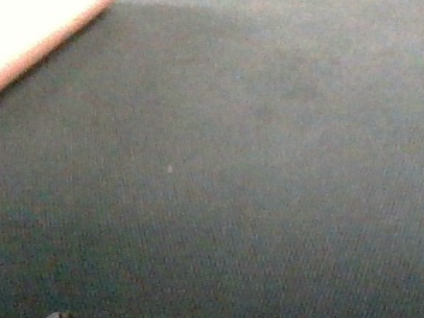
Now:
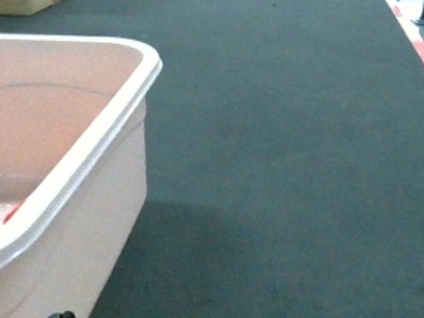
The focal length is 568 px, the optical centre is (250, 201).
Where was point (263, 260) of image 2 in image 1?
[267, 36]
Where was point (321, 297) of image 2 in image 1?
[341, 56]
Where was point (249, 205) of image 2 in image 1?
[249, 8]
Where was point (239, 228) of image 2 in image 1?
[237, 19]
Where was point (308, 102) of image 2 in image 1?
out of view
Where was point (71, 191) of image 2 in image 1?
out of view
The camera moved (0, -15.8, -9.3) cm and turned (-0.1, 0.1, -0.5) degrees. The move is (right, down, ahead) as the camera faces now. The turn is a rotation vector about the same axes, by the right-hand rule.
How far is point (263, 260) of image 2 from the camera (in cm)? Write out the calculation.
Same point in image 1: (267, 36)
Lens distortion: small
With the camera's turn undone = (267, 36) rotated by (0.1, -0.1, 0.5) degrees = (267, 35)
Parallax in y = 35 - 260 = -225 px
Pixels from centre = 35 - 201 = -166 px
Depth = (focal length × move down - pixels from centre × move ahead) / parallax = (568 × (-15.8) - (-166) × (-9.3)) / (-225) = (-8974.4 - 1543.8) / (-225) = -10518.2 / (-225) = 46.7 cm
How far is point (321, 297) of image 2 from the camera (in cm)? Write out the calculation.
Same point in image 1: (341, 56)
Lens distortion: small
With the camera's turn undone = (341, 56) rotated by (0.1, -0.1, 0.5) degrees = (341, 56)
Parallax in y = 56 - 297 = -241 px
Pixels from centre = 56 - 201 = -145 px
Depth = (focal length × move down - pixels from centre × move ahead) / parallax = (568 × (-15.8) - (-145) × (-9.3)) / (-241) = (-8974.4 - 1348.5) / (-241) = -10322.9 / (-241) = 42.8 cm
